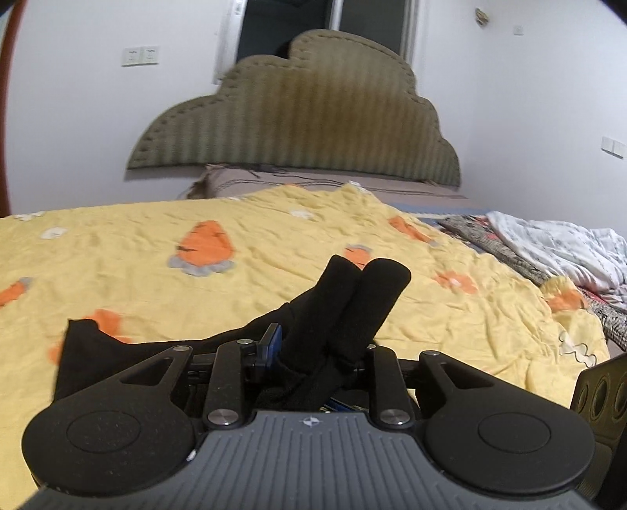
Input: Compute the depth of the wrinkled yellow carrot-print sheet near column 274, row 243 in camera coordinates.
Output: I'd say 0.52 meters.
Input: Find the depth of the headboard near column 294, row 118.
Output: 1.31 meters or so.
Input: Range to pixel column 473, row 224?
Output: 0.93 meters or so.
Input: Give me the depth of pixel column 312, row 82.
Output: Somewhere near 1.25 meters.
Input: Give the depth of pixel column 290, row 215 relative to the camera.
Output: Its depth is about 0.66 meters.
